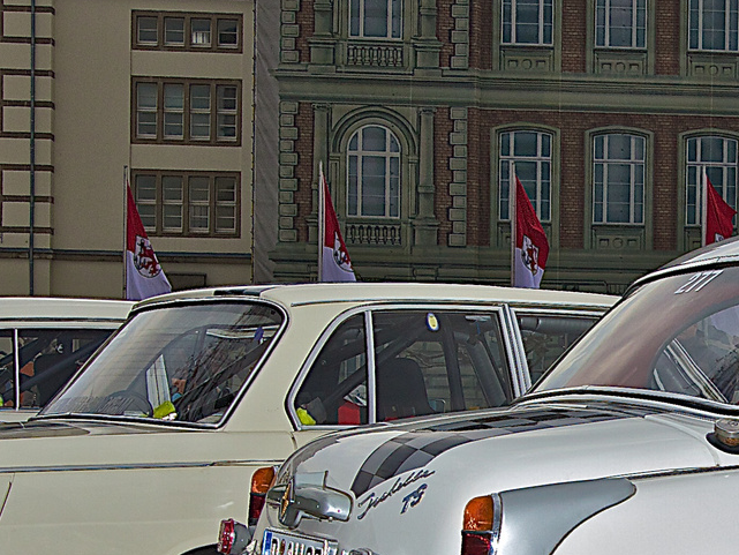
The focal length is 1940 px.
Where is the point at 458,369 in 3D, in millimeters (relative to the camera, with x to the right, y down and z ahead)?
(376, 389, 8235)

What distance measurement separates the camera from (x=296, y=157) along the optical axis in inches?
1670

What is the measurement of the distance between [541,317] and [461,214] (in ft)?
112

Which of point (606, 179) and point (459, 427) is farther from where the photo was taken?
point (606, 179)

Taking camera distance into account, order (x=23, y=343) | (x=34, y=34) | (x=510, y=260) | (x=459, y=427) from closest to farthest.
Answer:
1. (x=459, y=427)
2. (x=23, y=343)
3. (x=510, y=260)
4. (x=34, y=34)

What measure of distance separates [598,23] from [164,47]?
17.7 m

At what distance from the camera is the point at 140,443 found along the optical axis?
296 inches

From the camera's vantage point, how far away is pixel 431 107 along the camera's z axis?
4253 centimetres

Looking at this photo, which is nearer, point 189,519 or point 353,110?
point 189,519

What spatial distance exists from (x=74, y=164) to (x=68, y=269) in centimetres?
293

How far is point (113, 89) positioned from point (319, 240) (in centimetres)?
1770

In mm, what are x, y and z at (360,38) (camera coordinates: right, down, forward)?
(-145, -5139, 42558)

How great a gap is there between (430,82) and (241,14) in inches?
615

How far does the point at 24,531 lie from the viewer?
23.6 ft

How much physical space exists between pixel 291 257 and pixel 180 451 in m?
35.1

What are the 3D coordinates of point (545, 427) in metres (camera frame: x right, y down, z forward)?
(0.43, 0.36, 4.71)

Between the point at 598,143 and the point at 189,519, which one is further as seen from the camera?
the point at 598,143

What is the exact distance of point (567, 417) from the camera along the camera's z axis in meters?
4.97

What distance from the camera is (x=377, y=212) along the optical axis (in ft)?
140

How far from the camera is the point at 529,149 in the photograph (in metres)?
42.8

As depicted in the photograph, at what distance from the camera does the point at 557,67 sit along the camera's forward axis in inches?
1681

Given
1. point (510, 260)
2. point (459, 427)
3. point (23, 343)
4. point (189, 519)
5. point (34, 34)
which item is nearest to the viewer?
point (459, 427)

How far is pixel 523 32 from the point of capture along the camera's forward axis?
42.7 m
